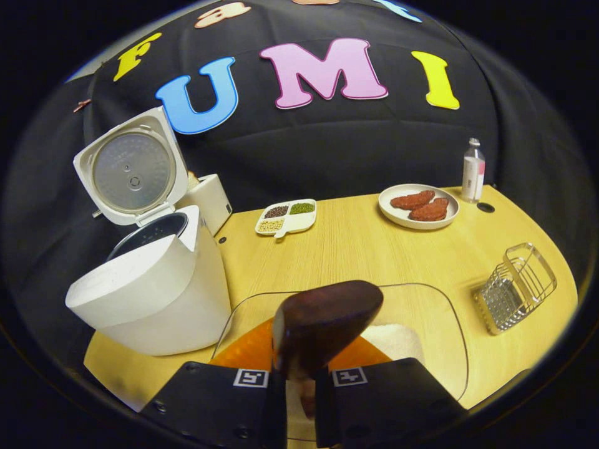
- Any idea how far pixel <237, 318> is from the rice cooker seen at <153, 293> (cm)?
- around 15.4 cm
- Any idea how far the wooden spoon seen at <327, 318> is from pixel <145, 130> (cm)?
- around 41.3 cm
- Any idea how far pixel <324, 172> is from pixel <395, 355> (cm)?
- around 59.3 cm
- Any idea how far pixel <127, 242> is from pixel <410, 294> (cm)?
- around 54.6 cm
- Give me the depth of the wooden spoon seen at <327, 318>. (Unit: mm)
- around 53 mm
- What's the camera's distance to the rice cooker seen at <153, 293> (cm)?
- around 14.9 cm
